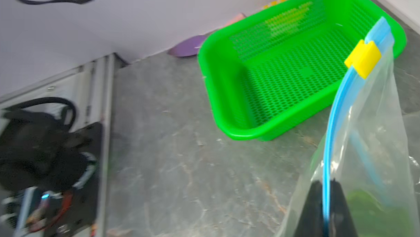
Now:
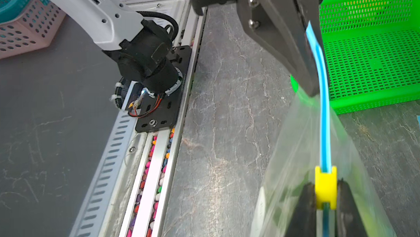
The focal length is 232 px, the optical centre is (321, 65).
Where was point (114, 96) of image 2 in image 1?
[5, 217]
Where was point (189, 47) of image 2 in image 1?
[99, 123]
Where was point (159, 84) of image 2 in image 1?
[62, 179]
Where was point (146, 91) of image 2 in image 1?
[49, 195]
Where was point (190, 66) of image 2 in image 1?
[103, 145]
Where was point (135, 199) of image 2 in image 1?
out of view
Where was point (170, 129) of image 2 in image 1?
[89, 227]
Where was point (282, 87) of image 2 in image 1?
[216, 128]
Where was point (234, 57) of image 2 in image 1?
[156, 115]
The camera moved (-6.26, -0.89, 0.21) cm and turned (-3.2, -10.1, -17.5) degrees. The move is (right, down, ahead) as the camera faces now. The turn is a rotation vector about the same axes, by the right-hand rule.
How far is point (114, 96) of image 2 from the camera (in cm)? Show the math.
Same point in image 1: (5, 217)
Lens distortion: small, but non-square pixels can throw off triangulation
Estimated depth: about 47.7 cm
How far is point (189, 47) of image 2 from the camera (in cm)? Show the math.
Same point in image 1: (99, 123)
Lens distortion: small
With the camera's turn undone = (99, 123) rotated by (3.2, 10.1, 17.5) degrees = (163, 49)
Shift in x = 163 - 189 = -26 px
Pixels from centre = 163 - 321 = -158 px
Depth = (focal length * move right - pixels from centre * move ahead) / shift = (232 * (-6.26) - (-158) * 0.21) / (-26) = (-1452.32 - (-33.18)) / (-26) = -1419.14 / (-26) = 54.6 cm
